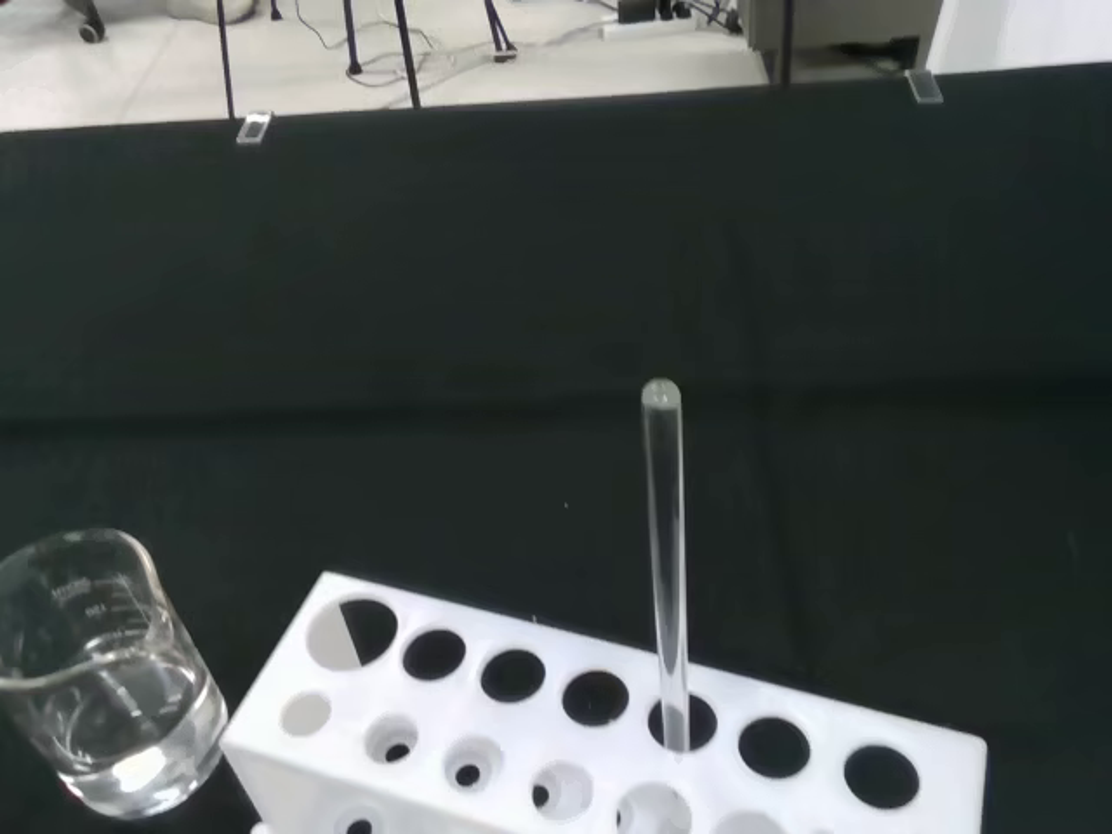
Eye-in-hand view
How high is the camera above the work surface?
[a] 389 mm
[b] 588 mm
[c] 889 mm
[a] 389 mm
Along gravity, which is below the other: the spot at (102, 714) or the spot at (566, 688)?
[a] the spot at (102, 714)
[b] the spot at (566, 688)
[a] the spot at (102, 714)
